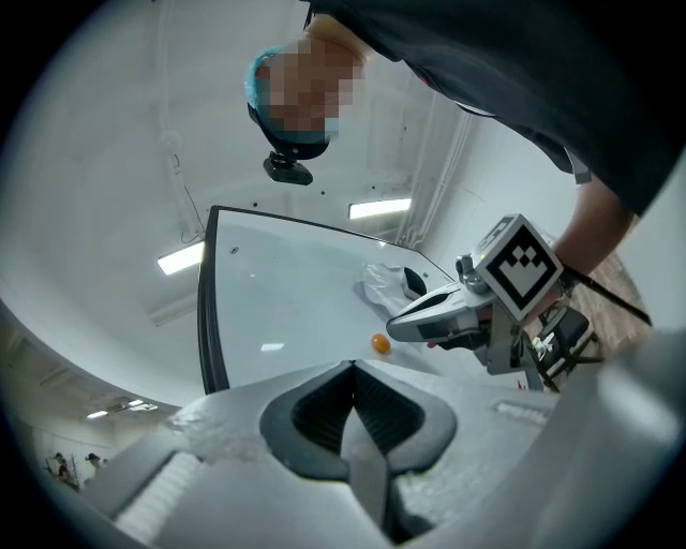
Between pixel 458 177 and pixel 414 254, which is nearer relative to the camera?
pixel 414 254

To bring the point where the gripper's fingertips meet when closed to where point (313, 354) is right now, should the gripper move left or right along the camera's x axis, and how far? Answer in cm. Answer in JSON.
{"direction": "left", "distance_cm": 4.5}

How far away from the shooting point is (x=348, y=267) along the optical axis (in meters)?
0.381

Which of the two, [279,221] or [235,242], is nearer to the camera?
[235,242]

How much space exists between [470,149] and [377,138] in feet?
6.218

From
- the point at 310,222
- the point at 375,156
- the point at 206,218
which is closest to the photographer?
the point at 310,222

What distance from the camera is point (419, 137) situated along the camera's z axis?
8.275 feet

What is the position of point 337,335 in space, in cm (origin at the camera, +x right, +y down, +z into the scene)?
(-1.2, 7.5, 20.5)

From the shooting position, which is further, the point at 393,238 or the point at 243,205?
the point at 393,238

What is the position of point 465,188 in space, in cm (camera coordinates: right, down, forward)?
(239.1, -180.3, 257.3)

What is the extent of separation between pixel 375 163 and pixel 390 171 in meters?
0.425

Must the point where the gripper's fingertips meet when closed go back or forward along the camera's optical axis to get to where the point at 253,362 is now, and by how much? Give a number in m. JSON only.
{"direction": "forward", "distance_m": 0.019}

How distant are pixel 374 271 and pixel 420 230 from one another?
11.871 ft

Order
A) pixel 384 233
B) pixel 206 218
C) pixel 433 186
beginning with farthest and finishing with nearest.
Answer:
pixel 384 233, pixel 433 186, pixel 206 218

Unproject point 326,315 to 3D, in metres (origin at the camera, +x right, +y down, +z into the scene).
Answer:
(-0.029, 0.054, 0.225)

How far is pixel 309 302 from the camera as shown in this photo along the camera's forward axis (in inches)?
9.07

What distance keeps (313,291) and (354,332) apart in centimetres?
9.2

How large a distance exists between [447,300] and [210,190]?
2.559 metres

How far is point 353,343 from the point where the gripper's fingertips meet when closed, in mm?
100

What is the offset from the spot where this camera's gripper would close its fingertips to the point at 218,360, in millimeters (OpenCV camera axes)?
(-123, 21, 3)

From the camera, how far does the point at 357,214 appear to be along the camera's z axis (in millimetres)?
2096

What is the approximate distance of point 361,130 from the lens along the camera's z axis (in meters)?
2.045

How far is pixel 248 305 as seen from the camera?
177 millimetres

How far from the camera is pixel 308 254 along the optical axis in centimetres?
34.5

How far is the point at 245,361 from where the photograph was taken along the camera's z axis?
12.7 cm

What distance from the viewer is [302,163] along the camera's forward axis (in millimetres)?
2025

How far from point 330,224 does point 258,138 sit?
6.128ft
